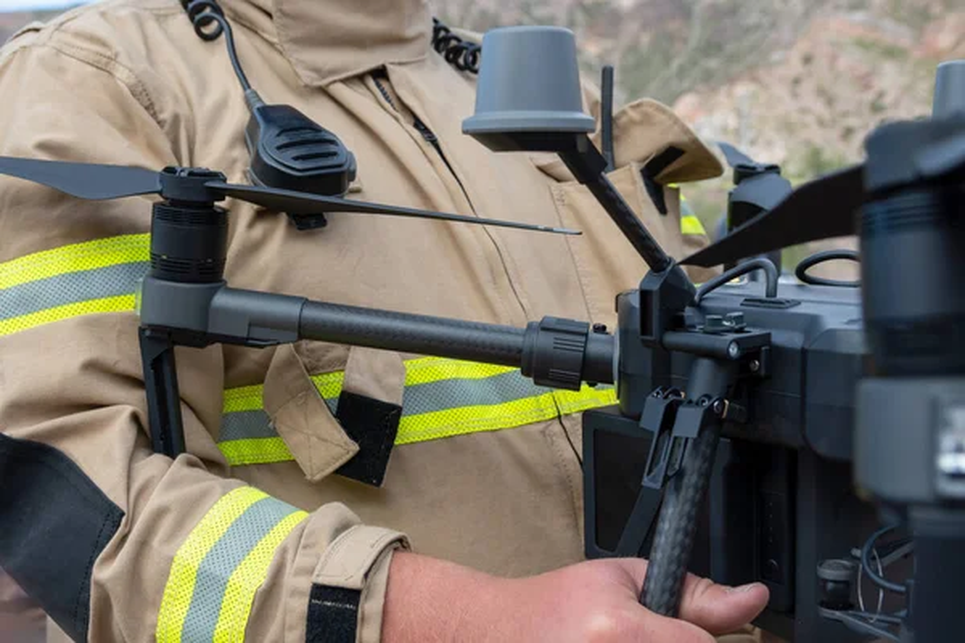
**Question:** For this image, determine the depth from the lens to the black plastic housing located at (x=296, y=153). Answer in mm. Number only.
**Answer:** 1322

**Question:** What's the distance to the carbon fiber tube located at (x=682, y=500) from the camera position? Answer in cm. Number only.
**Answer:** 106.5

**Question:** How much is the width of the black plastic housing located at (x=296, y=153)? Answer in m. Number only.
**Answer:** 0.056

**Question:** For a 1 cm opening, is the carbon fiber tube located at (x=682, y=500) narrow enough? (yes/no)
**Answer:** no

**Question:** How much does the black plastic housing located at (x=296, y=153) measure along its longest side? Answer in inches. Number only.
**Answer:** 3.5

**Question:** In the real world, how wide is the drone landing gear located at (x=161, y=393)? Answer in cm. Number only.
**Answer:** 2.1

